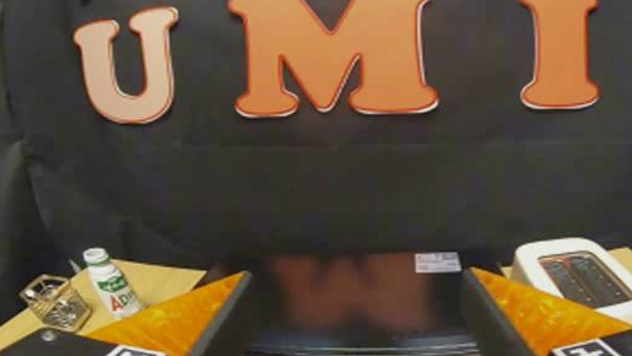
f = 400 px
What's the camera depth reading for pixel x=598, y=184? Tell me briefly.
=> About 70.7 centimetres.
Depth estimate for pixel x=277, y=46, please. Tell me briefly.
=> 75.8 centimetres from the camera.
I want to know how far pixel x=167, y=297 is from the camera. Answer in a sentence.
=> I'd say 77.5 centimetres.
In terms of depth, which comes first from the camera: pixel x=421, y=68 or pixel x=246, y=162? Tell me briefly.
=> Pixel x=421, y=68.
How far is pixel x=475, y=128 from where the picture was taken? Tell me briefly.
=> 72.9 centimetres, roughly.
Compute the depth of pixel x=331, y=61 in camera coordinates. Answer in a sentence.
=> The camera is 74.5 centimetres from pixel x=331, y=61.
Distance from pixel x=167, y=297 to pixel x=421, y=68? Answer in a sentence.
=> My estimate is 74.0 centimetres.
